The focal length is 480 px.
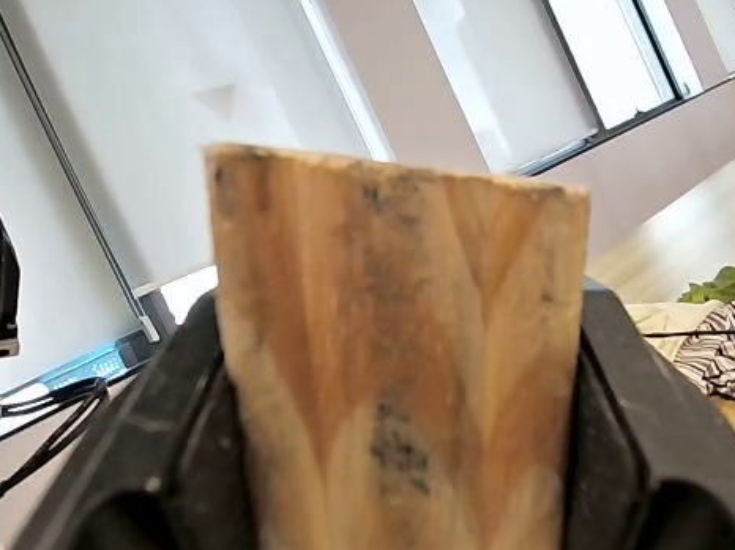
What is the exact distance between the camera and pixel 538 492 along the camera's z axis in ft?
0.208

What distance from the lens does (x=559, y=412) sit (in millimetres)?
61

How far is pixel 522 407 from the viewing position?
6.1 centimetres

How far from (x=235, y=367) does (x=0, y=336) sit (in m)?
0.302

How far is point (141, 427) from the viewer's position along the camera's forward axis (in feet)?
0.188

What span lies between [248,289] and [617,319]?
51 mm

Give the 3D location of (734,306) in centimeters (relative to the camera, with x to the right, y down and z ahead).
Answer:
(41.9, 3.6, 52.3)

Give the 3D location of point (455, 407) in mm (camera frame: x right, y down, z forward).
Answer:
(11, 17, 60)

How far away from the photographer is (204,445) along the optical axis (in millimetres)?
58

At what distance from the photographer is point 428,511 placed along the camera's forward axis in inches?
2.51

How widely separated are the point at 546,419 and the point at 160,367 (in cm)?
5.0

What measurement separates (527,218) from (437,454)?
0.032 meters

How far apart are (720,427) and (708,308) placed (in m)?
0.602

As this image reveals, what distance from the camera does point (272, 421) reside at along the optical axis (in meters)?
0.064

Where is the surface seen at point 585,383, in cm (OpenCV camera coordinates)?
(2.8, 1.4, 6.0)

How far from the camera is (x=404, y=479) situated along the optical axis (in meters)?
0.063

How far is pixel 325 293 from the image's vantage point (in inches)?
2.33
